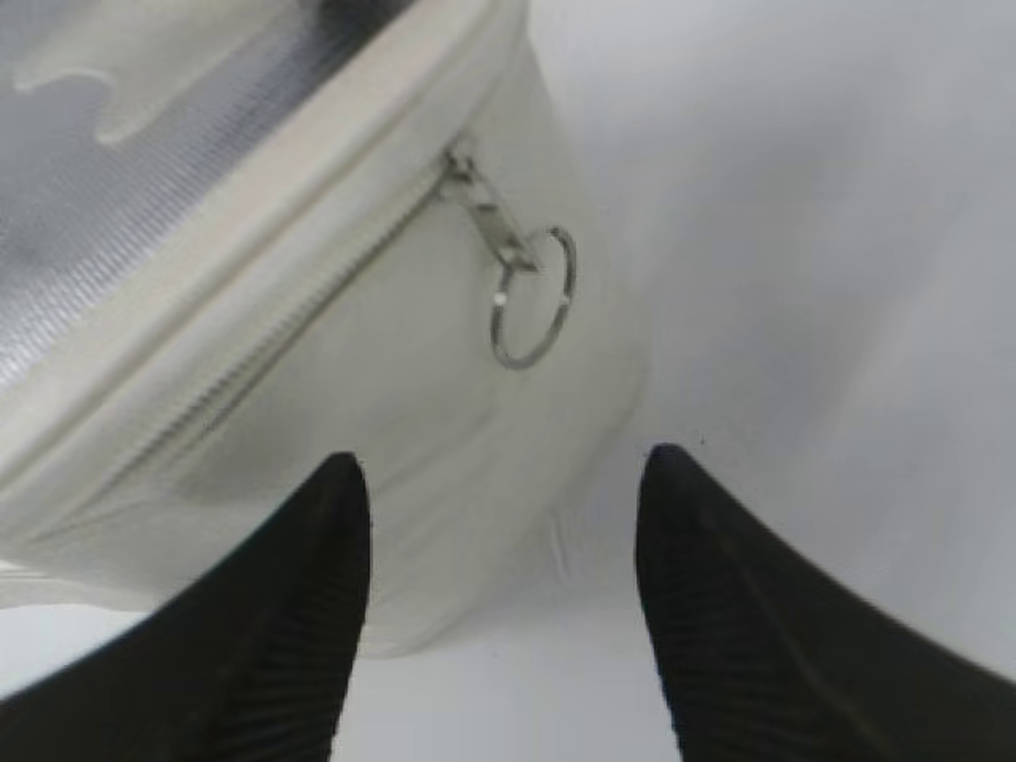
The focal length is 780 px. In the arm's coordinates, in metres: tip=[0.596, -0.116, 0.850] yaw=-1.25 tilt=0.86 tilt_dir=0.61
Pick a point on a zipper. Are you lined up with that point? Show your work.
Zipper: at (286, 326)
Going straight down, the gripper lands at: (627, 589)
Error right in the image ≈ -0.026 m
Error up in the image ≈ 0.026 m
Image right, in the arm's axes = (cos(yaw), sin(yaw)) = (cos(-1.25), sin(-1.25)) = (0.315, -0.949)
Image up, in the arm's axes = (-sin(yaw), cos(yaw)) = (0.949, 0.315)
Move = error right × image right + error up × image up = -0.026 × (0.315, -0.949) + 0.026 × (0.949, 0.315) = (0.016, 0.033) m
New position = tip + move = (0.596, -0.116) + (0.016, 0.033) = (0.612, -0.083) m
Distance to move = √(0.016² + 0.033²) = 0.037 m
Lined up (within 0.02 m)? 0.037 ≥ 0.02, so no
